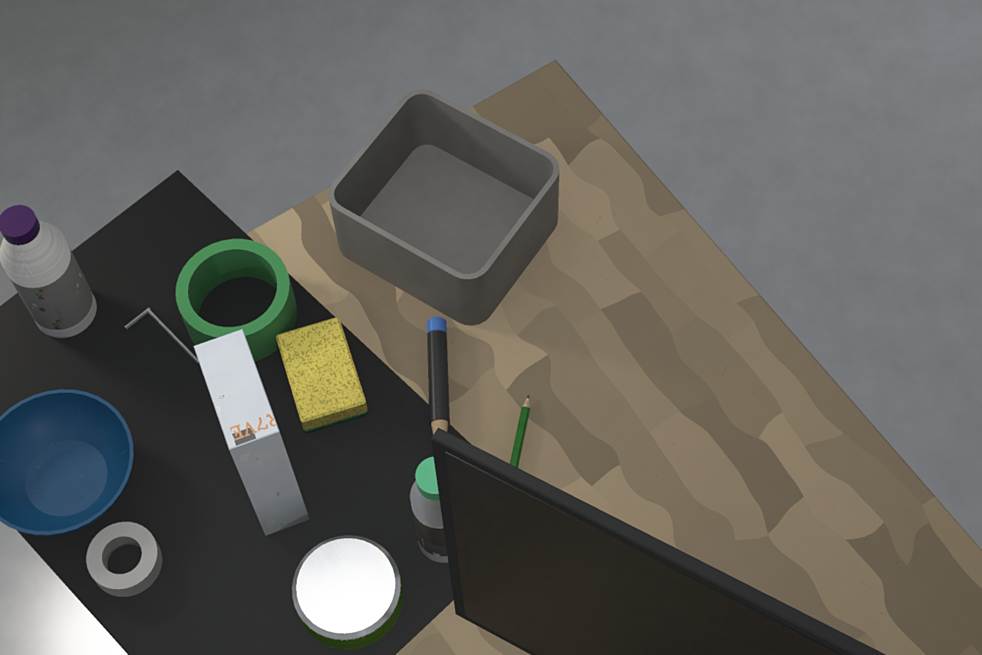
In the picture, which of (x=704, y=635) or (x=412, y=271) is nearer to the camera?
(x=704, y=635)

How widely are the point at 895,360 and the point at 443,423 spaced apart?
3.042 feet

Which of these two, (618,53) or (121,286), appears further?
(618,53)

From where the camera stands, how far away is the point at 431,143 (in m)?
1.471

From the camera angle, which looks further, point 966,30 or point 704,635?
point 966,30

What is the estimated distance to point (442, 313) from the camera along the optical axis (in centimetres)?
139.3

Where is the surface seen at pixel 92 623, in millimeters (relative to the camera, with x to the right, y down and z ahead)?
(-481, 357, 1923)

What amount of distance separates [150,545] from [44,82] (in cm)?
121.2

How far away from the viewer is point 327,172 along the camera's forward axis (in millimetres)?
2219

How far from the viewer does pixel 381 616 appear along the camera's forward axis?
1230 millimetres

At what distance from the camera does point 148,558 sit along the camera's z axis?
1274mm

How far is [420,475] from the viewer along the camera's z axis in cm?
118.0

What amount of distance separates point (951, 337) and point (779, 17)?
21.98 inches

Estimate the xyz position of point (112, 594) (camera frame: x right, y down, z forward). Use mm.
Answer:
(-303, 213, 1277)

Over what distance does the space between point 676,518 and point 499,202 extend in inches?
13.25

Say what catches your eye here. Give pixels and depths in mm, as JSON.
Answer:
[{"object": "box", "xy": [252, 431], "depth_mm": 1150}]

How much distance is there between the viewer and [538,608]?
3.472 ft

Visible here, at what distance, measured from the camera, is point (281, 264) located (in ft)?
4.476
